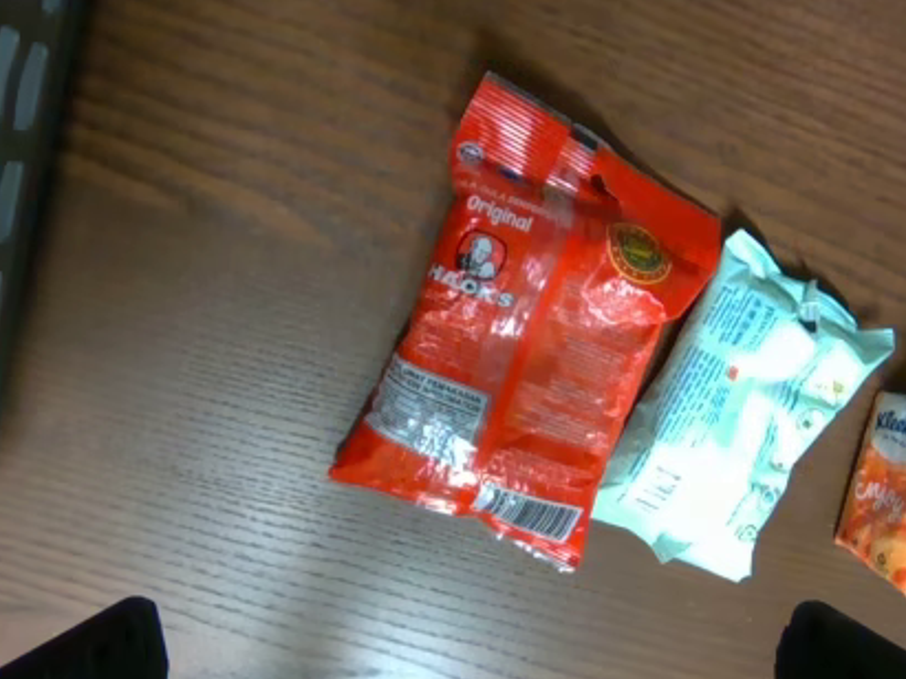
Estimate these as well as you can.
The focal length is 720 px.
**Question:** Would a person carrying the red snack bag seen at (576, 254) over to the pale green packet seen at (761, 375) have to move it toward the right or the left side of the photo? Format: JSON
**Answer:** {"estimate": "right"}

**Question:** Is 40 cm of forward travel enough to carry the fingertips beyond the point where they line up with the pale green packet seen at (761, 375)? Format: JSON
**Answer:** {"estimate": true}

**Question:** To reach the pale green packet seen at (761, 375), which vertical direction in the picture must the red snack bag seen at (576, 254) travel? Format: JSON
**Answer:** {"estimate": "down"}

